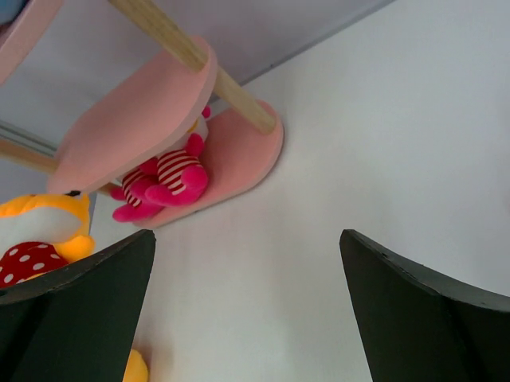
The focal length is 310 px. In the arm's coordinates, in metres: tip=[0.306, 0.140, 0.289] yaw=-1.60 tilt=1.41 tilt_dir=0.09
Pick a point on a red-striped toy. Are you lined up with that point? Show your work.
Red-striped toy: at (168, 179)
Spot straight below the gripper: (390, 307)
Error right in the picture ≈ -0.298 m
Error up in the picture ≈ 0.221 m
Picture right, in the arm's axes = (cos(yaw), sin(yaw)) = (cos(-1.60), sin(-1.60)) = (-0.029, -1.000)
Picture up, in the arm's axes = (-sin(yaw), cos(yaw)) = (1.000, -0.029)
Move = error right * picture right + error up * picture up = -0.298 * (-0.029, -1.000) + 0.221 * (1.000, -0.029) = (0.230, 0.292) m
Goal = tip + move = (0.306, 0.140) + (0.230, 0.292) = (0.536, 0.432) m
Distance to move = sqrt(0.230^2 + 0.292^2) = 0.372 m
Lined up (within 0.02 m)? 0.372 >= 0.02, so no
